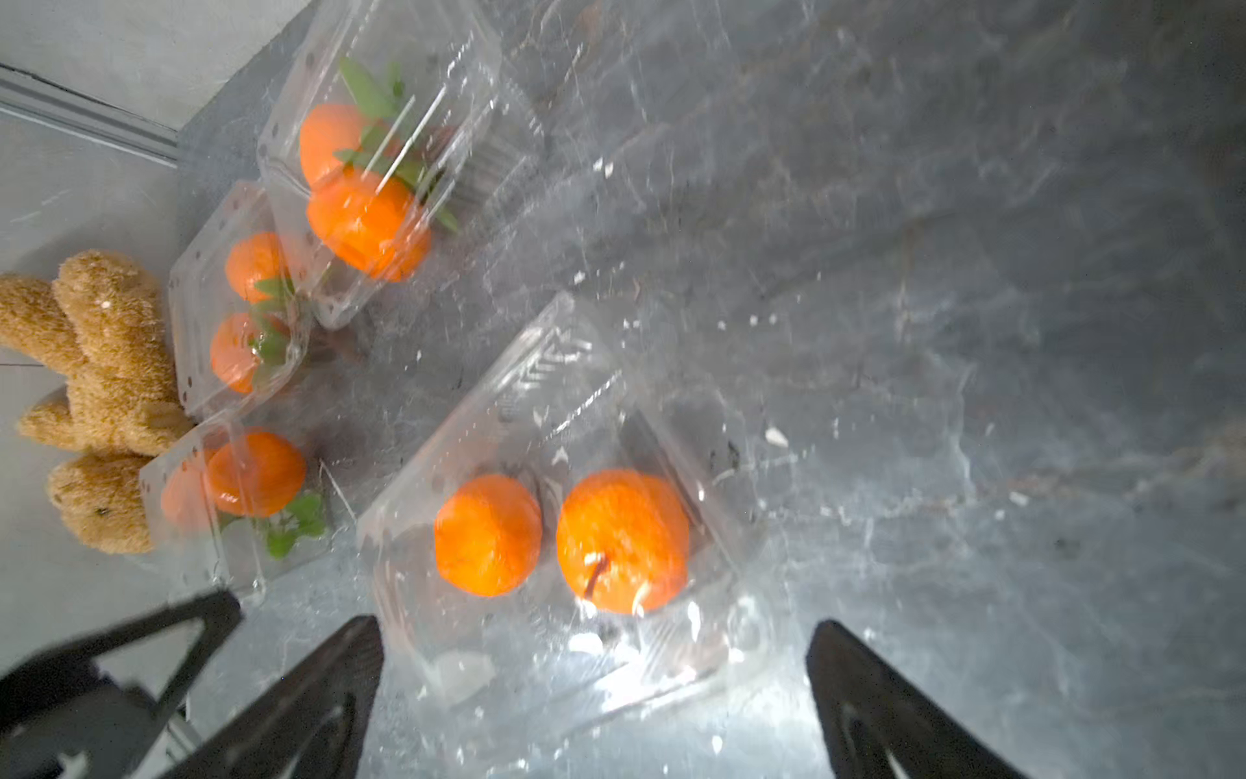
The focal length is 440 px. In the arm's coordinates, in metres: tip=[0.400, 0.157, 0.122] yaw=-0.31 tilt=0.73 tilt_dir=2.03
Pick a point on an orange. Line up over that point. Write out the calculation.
Orange: at (487, 537)
Spot straight below the gripper: (737, 525)
Error right in the image ≈ -0.109 m
Error up in the image ≈ -0.013 m
Image right, in the arm's axes = (cos(yaw), sin(yaw)) = (cos(-0.31), sin(-0.31)) = (0.952, -0.305)
Image up, in the arm's axes = (-sin(yaw), cos(yaw)) = (0.305, 0.952)
Move = error right * image right + error up * image up = -0.109 * (0.952, -0.305) + (-0.013) * (0.305, 0.952) = (-0.108, 0.021) m
Target = tip + move = (0.400, 0.157) + (-0.108, 0.021) = (0.292, 0.178) m
Distance to move = sqrt((-0.108)^2 + 0.021^2) = 0.110 m
Lined up before moving (within 0.02 m)? 0.110 >= 0.02, so no
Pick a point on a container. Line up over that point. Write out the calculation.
Container: at (525, 663)
Spot straight below the gripper: (737, 525)
Error right in the image ≈ -0.120 m
Error up in the image ≈ -0.091 m
Image right, in the arm's axes = (cos(yaw), sin(yaw)) = (cos(-0.31), sin(-0.31)) = (0.952, -0.305)
Image up, in the arm's axes = (-sin(yaw), cos(yaw)) = (0.305, 0.952)
Move = error right * image right + error up * image up = -0.120 * (0.952, -0.305) + (-0.091) * (0.305, 0.952) = (-0.142, -0.050) m
Target = tip + move = (0.400, 0.157) + (-0.142, -0.050) = (0.258, 0.107) m
Distance to move = sqrt((-0.142)^2 + (-0.050)^2) = 0.151 m
Lined up before moving (within 0.02 m)? 0.151 >= 0.02, so no
